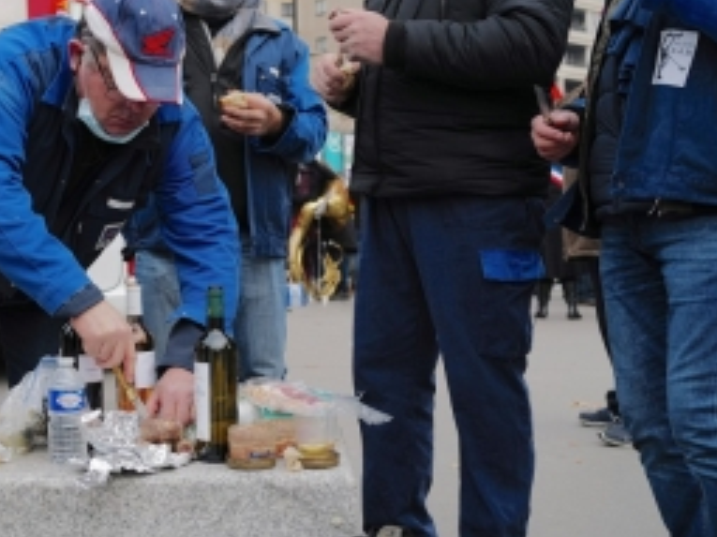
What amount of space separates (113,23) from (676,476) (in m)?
1.80

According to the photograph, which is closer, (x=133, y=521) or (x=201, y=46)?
(x=133, y=521)

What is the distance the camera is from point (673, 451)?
137 inches

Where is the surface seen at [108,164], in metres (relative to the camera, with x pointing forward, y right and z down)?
(3.37, -0.64, -0.27)

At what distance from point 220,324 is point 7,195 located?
1.98 ft

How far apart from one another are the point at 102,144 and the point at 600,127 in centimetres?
126

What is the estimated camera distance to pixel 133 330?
3.18m

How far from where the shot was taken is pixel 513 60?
3494 mm

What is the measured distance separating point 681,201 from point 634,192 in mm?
116

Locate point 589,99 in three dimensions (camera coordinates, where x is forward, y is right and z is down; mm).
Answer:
(3605, 597, -440)

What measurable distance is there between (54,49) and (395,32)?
0.87 meters

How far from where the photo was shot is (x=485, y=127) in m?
3.62

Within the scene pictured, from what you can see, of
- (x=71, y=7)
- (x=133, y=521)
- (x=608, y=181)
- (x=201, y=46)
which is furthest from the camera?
(x=71, y=7)

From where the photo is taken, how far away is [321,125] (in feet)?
15.7

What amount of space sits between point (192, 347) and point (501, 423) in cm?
88

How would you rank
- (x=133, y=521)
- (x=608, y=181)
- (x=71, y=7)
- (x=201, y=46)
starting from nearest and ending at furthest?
(x=133, y=521)
(x=608, y=181)
(x=201, y=46)
(x=71, y=7)

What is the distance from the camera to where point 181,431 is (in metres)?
3.06

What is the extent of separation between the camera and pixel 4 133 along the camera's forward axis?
3026mm

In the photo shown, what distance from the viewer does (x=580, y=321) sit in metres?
14.7

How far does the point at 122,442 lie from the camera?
2.95m

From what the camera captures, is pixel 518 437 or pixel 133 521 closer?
pixel 133 521

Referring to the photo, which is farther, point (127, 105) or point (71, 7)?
point (71, 7)

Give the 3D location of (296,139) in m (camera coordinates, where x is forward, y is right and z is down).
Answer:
(4.72, -0.22, -0.45)
